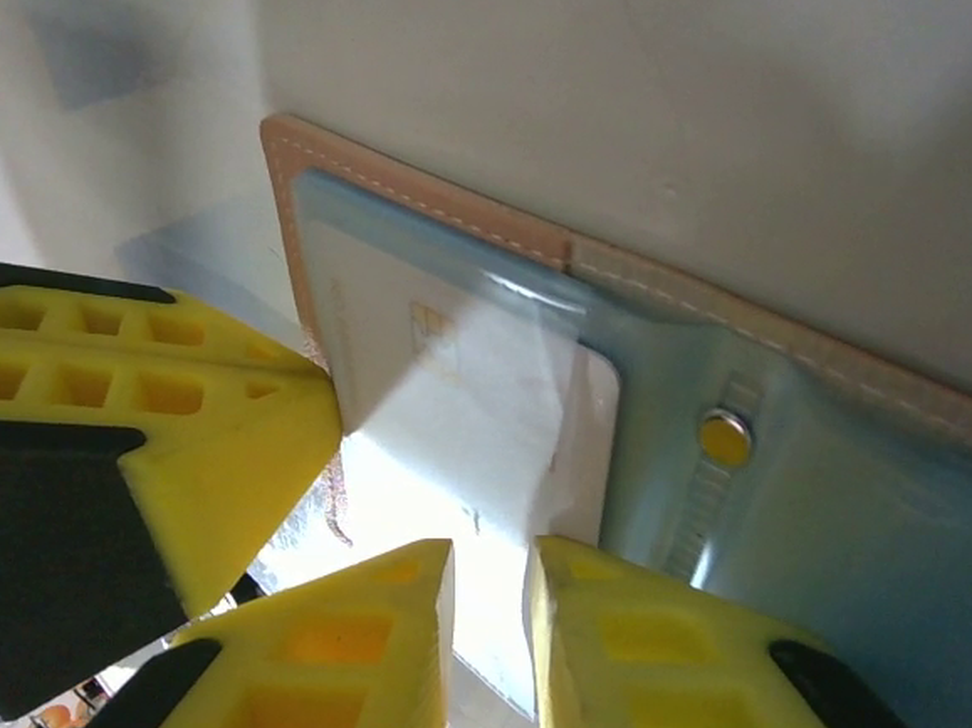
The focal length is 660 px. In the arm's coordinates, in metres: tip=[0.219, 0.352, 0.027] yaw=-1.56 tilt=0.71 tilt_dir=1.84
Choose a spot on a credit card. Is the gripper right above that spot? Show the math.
Credit card: at (455, 435)
Where the gripper would land: (530, 532)
Error right in the image ≈ -0.015 m
Error up in the image ≈ 0.011 m
Image right, in the arm's axes = (cos(yaw), sin(yaw)) = (cos(-1.56), sin(-1.56)) = (0.011, -1.000)
Image up, in the arm's axes = (-sin(yaw), cos(yaw)) = (1.000, 0.011)
Move = error right × image right + error up × image up = -0.015 × (0.011, -1.000) + 0.011 × (1.000, 0.011) = (0.011, 0.015) m
New position = tip + move = (0.219, 0.352) + (0.011, 0.015) = (0.230, 0.367) m
Length of the move = √(0.011² + 0.015²) = 0.019 m
Lined up (within 0.02 m)? 0.019 < 0.02, so yes
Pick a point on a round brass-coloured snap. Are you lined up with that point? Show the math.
Round brass-coloured snap: at (724, 436)
Where the gripper would land: (530, 532)
Error right in the image ≈ 0.023 m
Error up in the image ≈ 0.034 m
Image right, in the arm's axes = (cos(yaw), sin(yaw)) = (cos(-1.56), sin(-1.56)) = (0.011, -1.000)
Image up, in the arm's axes = (-sin(yaw), cos(yaw)) = (1.000, 0.011)
Move = error right × image right + error up × image up = 0.023 × (0.011, -1.000) + 0.034 × (1.000, 0.011) = (0.034, -0.023) m
New position = tip + move = (0.219, 0.352) + (0.034, -0.023) = (0.253, 0.329) m
Length of the move = √(0.034² + (-0.023)²) = 0.041 m
Lined up (within 0.02 m)? 0.041 ≥ 0.02, so no
